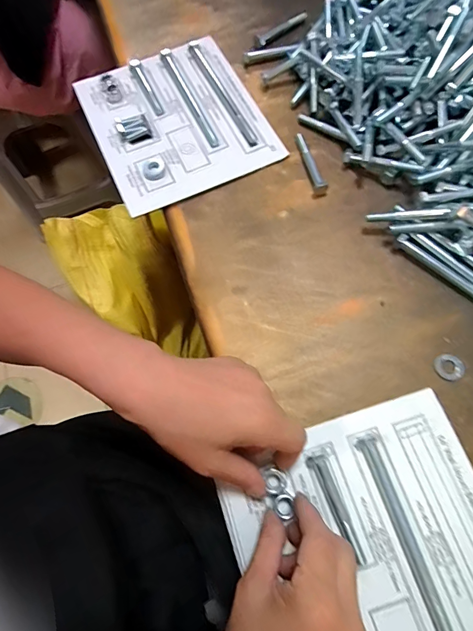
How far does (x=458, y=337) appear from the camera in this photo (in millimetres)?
338

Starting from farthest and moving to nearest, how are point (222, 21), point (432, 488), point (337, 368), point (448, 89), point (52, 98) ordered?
point (52, 98) > point (222, 21) > point (448, 89) > point (337, 368) > point (432, 488)

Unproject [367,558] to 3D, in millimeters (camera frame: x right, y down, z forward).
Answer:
(97, 179, 270)

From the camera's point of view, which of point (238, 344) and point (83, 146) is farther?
point (83, 146)

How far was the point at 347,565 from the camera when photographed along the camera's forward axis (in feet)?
0.747

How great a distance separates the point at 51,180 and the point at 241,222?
4.211 feet

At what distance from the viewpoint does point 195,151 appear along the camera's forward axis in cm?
42.3

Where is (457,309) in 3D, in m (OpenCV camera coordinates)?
(0.209, -0.005, 0.346)

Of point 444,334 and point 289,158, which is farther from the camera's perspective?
point 289,158

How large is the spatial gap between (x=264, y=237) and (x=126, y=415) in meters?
0.234

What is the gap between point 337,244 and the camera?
379 millimetres

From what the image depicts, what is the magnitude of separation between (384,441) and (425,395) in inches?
2.12

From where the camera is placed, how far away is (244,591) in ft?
0.758

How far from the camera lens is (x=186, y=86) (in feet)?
1.535

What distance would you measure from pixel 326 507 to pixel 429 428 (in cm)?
10.6

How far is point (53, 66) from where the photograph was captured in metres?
0.764

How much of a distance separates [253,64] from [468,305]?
0.392 metres

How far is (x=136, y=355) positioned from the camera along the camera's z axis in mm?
243

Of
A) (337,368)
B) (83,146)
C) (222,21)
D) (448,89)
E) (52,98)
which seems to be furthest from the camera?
(83,146)

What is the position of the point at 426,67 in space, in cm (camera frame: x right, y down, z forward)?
(20.2, -26.3, 38.8)

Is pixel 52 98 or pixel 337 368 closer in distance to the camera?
pixel 337 368

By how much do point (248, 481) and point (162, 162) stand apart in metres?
0.344

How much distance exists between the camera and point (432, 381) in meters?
0.327
